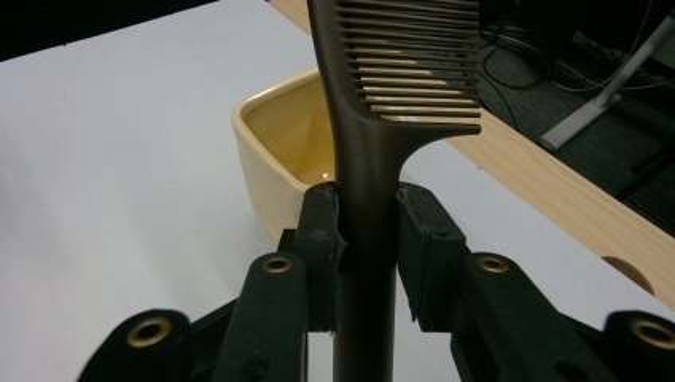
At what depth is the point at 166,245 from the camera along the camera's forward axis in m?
0.26

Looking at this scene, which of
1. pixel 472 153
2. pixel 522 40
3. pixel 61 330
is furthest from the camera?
pixel 522 40

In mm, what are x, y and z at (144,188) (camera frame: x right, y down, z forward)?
(-161, -2, 287)

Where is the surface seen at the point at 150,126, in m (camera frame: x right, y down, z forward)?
(-0.178, -0.061, 0.328)

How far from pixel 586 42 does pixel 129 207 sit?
1955 mm

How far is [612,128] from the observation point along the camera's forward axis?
4.342 ft

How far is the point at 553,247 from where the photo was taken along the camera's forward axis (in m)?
0.28

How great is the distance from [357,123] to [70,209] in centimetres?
28.5

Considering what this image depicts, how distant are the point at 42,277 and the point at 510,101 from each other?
1524mm

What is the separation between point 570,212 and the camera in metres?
0.32

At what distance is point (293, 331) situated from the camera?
0.172 feet

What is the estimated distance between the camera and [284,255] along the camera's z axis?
72 millimetres

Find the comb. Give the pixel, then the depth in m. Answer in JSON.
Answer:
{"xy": [374, 150], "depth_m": 0.090}

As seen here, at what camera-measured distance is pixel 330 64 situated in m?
0.09

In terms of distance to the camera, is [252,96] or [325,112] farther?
[325,112]

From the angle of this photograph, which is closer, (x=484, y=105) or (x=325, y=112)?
(x=325, y=112)

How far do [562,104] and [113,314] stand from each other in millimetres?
1634

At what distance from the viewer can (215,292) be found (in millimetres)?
241
